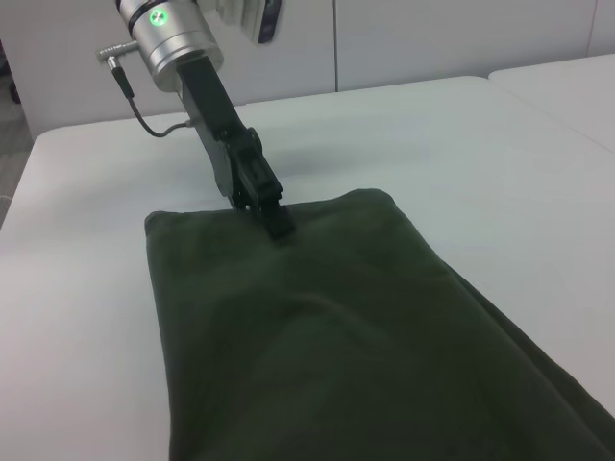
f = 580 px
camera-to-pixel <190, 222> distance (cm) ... 50.3
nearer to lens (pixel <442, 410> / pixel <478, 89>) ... pixel <442, 410>
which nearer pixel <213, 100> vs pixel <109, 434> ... pixel <109, 434>
